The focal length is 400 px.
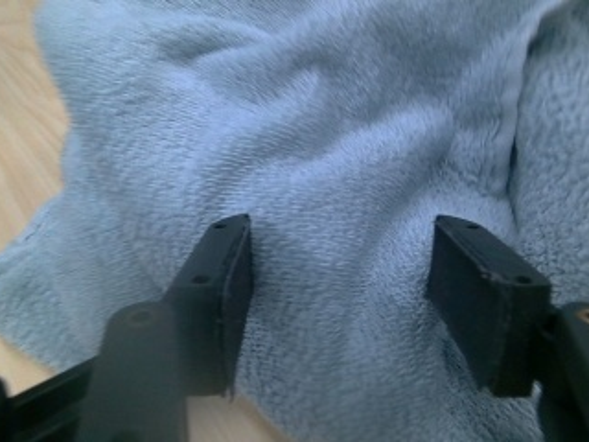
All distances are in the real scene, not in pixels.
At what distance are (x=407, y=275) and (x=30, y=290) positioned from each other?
152 mm

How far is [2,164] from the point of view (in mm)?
233

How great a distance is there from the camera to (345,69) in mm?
146

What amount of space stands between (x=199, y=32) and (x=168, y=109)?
0.153 feet

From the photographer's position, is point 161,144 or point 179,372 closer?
point 179,372

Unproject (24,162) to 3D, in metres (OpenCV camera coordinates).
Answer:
(-0.152, -0.033, 0.229)

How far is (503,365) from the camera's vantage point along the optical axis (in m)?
0.072

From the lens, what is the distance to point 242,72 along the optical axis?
15.1 centimetres

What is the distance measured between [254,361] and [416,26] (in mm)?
113

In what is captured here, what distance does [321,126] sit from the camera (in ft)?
0.447

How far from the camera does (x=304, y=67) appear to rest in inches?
5.92

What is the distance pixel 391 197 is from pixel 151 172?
0.073 meters

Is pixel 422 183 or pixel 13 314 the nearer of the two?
pixel 422 183

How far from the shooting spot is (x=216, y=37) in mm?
163

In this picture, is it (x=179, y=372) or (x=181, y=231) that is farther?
(x=181, y=231)

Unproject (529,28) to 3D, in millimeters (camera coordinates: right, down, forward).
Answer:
(58, -47, 96)

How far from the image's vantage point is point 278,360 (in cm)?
10.3

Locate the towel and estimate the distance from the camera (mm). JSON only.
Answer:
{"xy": [332, 118], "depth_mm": 139}
